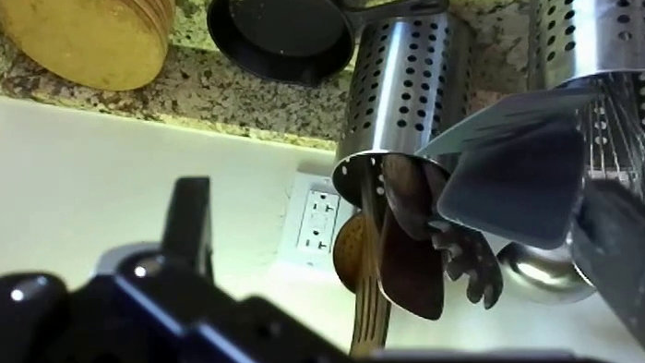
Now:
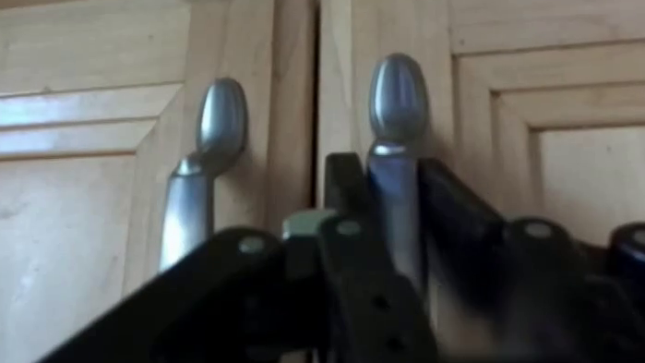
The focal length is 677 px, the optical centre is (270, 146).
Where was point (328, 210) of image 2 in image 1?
on the gripper
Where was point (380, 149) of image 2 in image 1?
out of view
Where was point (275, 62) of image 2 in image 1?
out of view
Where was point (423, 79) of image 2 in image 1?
out of view
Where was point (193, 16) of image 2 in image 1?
out of view
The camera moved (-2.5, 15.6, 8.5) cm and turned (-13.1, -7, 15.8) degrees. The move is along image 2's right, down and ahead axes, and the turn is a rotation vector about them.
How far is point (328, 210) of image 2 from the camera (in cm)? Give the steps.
Same point in image 1: it moves with the camera, so can't triangulate
Depth by eye ≈ 15.0 cm
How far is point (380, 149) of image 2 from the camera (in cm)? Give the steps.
Same point in image 1: out of view, so can't triangulate
Depth by eye ≈ 16.7 cm
